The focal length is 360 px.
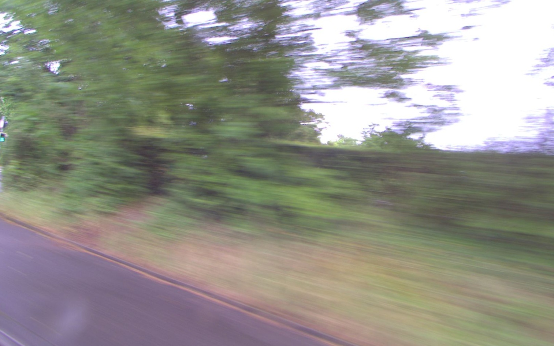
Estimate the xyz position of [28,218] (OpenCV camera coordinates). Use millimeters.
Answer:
(-5568, 985, 8002)

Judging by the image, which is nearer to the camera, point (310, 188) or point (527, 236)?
point (527, 236)

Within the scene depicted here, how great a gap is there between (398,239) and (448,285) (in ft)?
2.82

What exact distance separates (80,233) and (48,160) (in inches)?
151

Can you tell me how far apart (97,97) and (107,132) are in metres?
0.68

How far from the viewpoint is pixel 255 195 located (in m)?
5.30

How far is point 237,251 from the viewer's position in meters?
5.30

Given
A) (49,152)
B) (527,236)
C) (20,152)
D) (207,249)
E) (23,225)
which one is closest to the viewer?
(527,236)

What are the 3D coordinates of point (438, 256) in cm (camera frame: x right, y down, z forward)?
(193, 96, 428)

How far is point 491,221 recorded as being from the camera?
417cm

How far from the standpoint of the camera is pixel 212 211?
6.17 meters

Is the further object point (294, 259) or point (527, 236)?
point (294, 259)

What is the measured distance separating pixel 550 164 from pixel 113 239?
6959 millimetres

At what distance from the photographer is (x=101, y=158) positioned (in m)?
7.78

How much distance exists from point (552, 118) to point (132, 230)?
6027 mm

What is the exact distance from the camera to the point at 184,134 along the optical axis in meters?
6.24

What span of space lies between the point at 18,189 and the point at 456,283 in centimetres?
1082

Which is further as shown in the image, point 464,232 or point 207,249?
point 207,249

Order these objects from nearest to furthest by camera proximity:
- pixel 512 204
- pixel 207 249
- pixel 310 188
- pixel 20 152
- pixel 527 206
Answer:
pixel 527 206
pixel 512 204
pixel 207 249
pixel 310 188
pixel 20 152

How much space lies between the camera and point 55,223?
755cm

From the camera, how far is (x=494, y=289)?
3702 millimetres

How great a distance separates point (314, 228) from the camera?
4951mm

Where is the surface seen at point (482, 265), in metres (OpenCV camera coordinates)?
(2.30, 1.00, 4.00)
